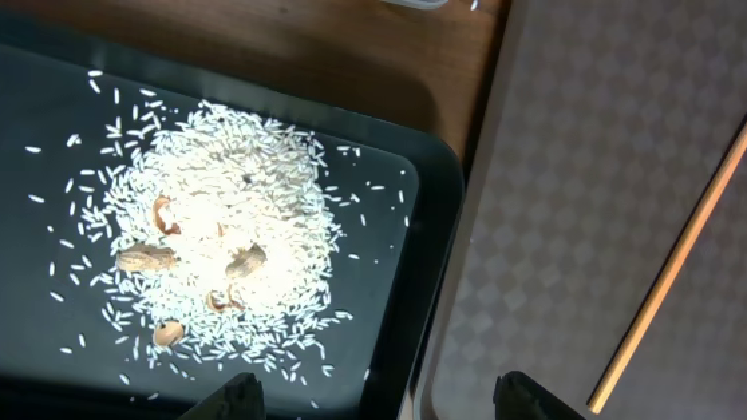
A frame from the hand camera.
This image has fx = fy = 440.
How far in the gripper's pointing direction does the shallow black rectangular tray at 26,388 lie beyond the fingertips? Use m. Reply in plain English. The forward offset of the shallow black rectangular tray at 26,388 from the gripper's fingertips along the approach axis is 0.091 metres.
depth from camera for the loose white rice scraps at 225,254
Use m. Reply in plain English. As far as I can tell, the loose white rice scraps at 225,254 are 0.216 metres from the camera.
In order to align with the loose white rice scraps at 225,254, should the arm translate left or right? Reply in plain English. Compared with the jaws, the loose white rice scraps at 225,254 are off to the left.
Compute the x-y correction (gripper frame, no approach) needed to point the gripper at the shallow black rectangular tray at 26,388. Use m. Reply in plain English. Aligning the claw with the shallow black rectangular tray at 26,388 in the gripper frame takes 0.177 metres to the left and 0.090 metres down.
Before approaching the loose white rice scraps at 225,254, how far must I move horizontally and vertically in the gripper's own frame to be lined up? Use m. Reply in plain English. The in-plane displacement from the gripper axis to the loose white rice scraps at 225,254 amounts to 0.075 metres to the left and 0.029 metres down.
